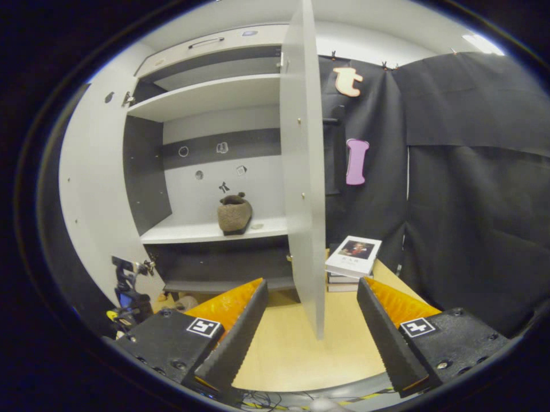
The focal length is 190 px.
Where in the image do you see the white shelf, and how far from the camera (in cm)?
[184, 233], 47.8 cm

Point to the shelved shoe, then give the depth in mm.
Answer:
[235, 212], 440 mm

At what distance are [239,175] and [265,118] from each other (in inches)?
10.88

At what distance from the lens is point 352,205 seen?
3.176 ft

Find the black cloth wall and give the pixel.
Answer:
(487, 200)

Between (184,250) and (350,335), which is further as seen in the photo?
(184,250)

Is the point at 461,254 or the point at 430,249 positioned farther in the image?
the point at 430,249

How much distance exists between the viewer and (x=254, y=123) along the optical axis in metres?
0.64

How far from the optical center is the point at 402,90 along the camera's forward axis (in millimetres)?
721

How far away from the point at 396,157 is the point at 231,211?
0.97m

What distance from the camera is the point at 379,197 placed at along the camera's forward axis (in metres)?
0.94

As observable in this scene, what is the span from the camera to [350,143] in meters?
0.89

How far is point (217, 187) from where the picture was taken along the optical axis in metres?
0.69

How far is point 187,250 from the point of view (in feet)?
2.35

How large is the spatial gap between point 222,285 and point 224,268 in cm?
9.8

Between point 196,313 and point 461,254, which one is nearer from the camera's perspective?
point 196,313

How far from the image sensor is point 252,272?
0.56 meters

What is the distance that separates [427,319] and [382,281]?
63.4 centimetres

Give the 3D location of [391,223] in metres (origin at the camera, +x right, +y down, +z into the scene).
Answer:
(0.722, 0.124, 0.964)

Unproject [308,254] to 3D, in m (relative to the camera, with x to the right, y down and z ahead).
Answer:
(0.043, 0.074, 0.230)
